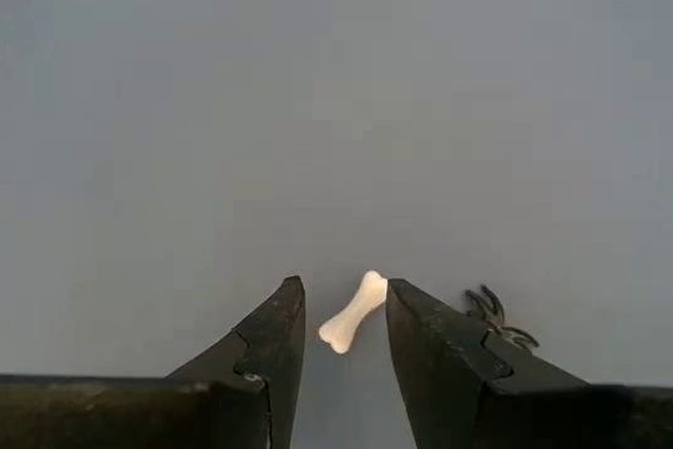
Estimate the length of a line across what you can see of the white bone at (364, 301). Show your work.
Physical span ≈ 2.5 cm
Endpoints: (330, 343), (384, 278)
Span in the image = √((384 − 330)² + (343 − 278)²) = 85 px
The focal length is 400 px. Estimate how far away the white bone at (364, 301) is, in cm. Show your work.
Distance from the camera = focal length × physical span ÷ span in the image = 400 × 2.5 ÷ 85 = 11.8 cm
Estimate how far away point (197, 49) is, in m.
0.14
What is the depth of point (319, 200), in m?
0.13
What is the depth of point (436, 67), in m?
0.14
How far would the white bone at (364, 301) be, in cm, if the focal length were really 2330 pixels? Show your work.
Distance from the camera = focal length × physical span ÷ span in the image = 2330 × 2.5 ÷ 85 = 68.5 cm
